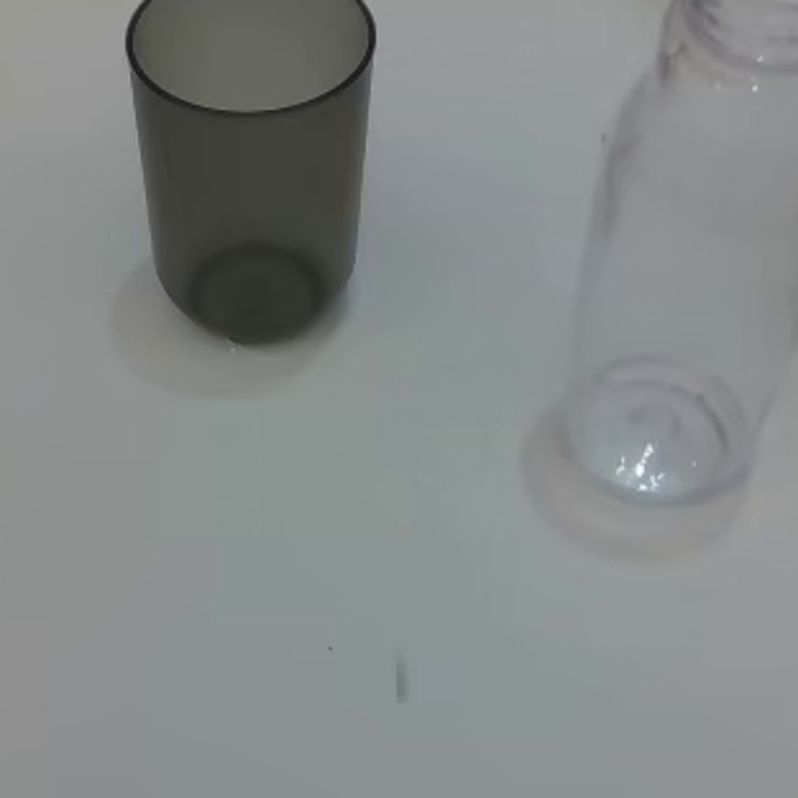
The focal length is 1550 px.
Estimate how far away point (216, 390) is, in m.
0.472
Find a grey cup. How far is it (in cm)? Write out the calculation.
Location: (251, 147)
Opposite edges: (141, 153), (364, 153)
Size in the image = 364 - 141 = 223 px
True size ≈ 6.3 cm
Depth = focal length × true size / size in the image = 1550 × 6.3 / 223 = 43.8 cm
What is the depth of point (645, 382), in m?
0.409
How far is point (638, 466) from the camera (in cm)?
43.0
